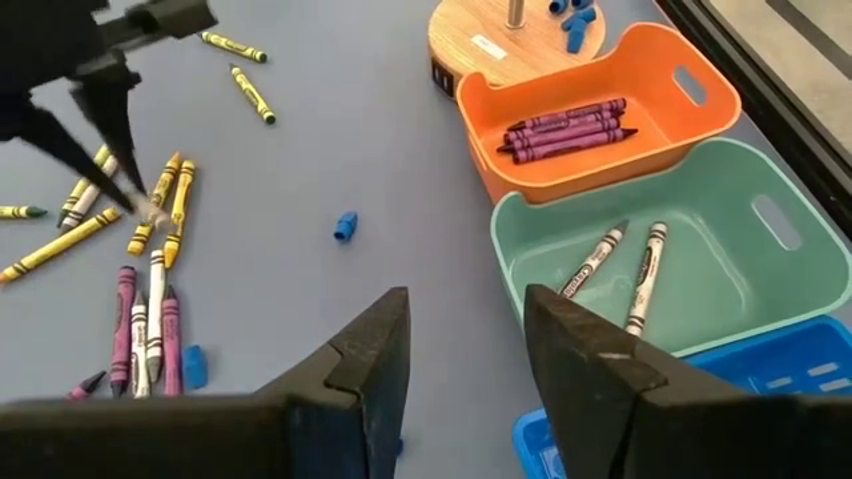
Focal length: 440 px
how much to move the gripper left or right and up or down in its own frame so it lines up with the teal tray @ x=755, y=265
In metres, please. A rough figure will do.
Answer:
right by 0.18 metres / down by 0.04 metres
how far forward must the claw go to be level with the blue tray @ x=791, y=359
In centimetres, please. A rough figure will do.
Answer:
8 centimetres
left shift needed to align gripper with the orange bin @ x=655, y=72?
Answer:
no
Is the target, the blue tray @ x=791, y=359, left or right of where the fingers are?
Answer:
right
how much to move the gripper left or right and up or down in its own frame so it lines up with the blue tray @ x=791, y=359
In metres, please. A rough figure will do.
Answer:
right by 0.16 metres / down by 0.07 metres
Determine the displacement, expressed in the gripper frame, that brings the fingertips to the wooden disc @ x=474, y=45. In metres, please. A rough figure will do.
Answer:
right by 0.03 metres / up by 0.08 metres / forward by 0.27 metres
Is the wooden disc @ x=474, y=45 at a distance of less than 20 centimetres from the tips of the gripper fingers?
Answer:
no
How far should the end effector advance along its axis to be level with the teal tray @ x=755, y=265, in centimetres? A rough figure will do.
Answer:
13 centimetres
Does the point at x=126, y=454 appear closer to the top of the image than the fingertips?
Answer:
no
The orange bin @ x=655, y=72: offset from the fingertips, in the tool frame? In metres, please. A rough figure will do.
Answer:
right by 0.15 metres / up by 0.06 metres / forward by 0.23 metres
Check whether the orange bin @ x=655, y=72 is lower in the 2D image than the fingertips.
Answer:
no
